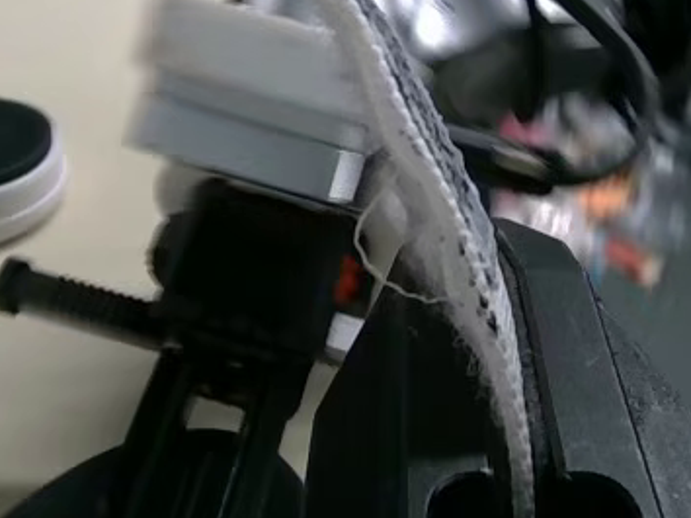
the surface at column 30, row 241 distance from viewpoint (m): 0.303
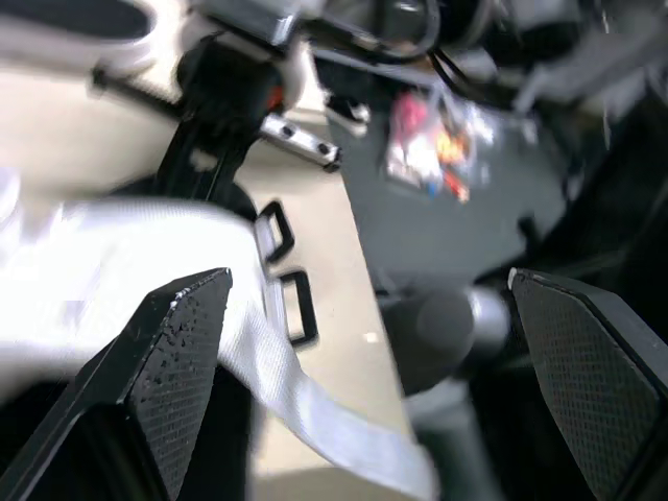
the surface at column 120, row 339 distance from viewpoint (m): 0.066
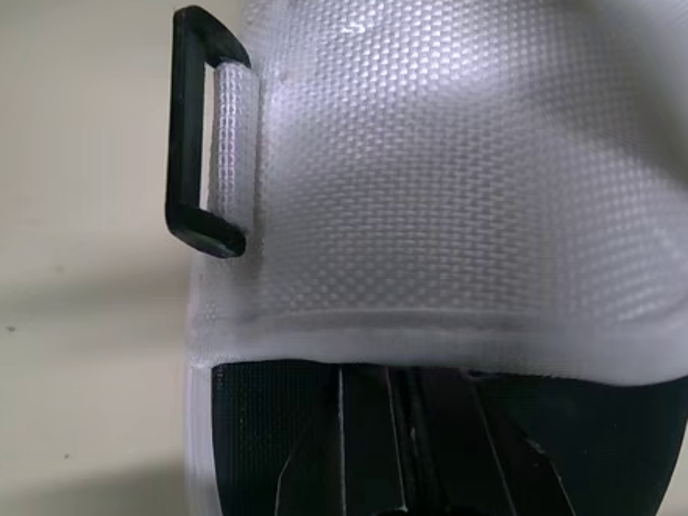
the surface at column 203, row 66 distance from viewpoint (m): 0.085
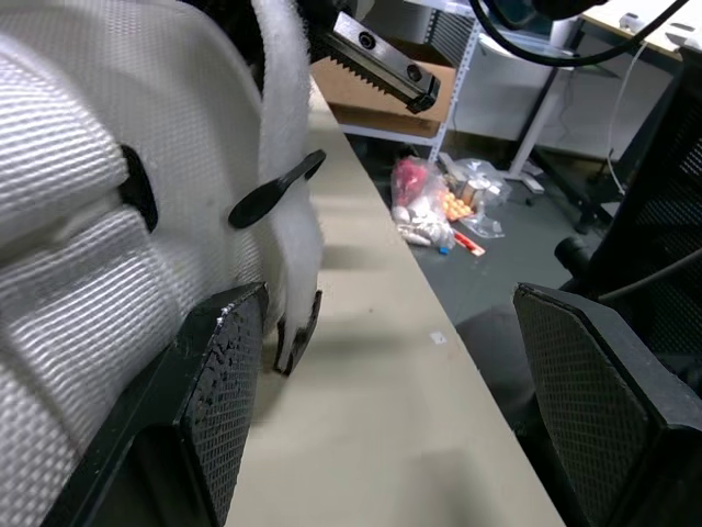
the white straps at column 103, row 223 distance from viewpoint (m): 0.065
